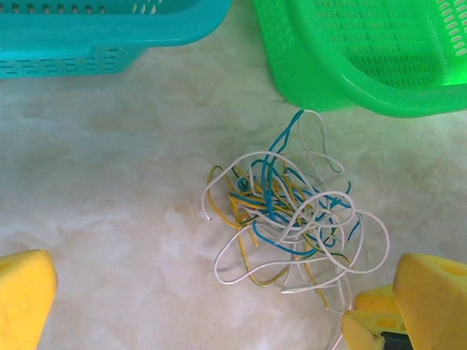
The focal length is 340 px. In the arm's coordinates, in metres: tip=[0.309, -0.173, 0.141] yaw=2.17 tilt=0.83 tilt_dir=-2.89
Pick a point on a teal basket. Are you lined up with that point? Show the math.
Teal basket: pixel (46, 3)
Where the gripper would land if lowered vertically: (151, 261)
Error right in the image ≈ -0.083 m
Error up in the image ≈ 0.162 m
Image right, in the arm's axes = (cos(yaw), sin(yaw)) = (cos(2.17), sin(2.17)) = (-0.564, 0.826)
Image up, in the arm's axes = (-sin(yaw), cos(yaw)) = (-0.826, -0.564)
Move = error right × image right + error up × image up = -0.083 × (-0.564, 0.826) + 0.162 × (-0.826, -0.564) = (-0.087, -0.160) m
Goal = tip + move = (0.309, -0.173) + (-0.087, -0.160) = (0.222, -0.333) m
Distance to move = √((-0.087)² + (-0.160)²) = 0.182 m
Lined up (within 0.02 m)? 0.182 ≥ 0.02, so no
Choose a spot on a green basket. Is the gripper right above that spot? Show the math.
Green basket: pixel (382, 22)
Where the gripper would land if lowered vertically: (151, 261)
Error right in the image ≈ 0.199 m
Error up in the image ≈ 0.214 m
Image right, in the arm's axes = (cos(yaw), sin(yaw)) = (cos(2.17), sin(2.17)) = (-0.564, 0.826)
Image up, in the arm's axes = (-sin(yaw), cos(yaw)) = (-0.826, -0.564)
Move = error right × image right + error up × image up = 0.199 × (-0.564, 0.826) + 0.214 × (-0.826, -0.564) = (-0.289, 0.044) m
Goal = tip + move = (0.309, -0.173) + (-0.289, 0.044) = (0.020, -0.129) m
Distance to move = √((-0.289)² + 0.044²) = 0.292 m
Lined up (within 0.02 m)? 0.292 ≥ 0.02, so no
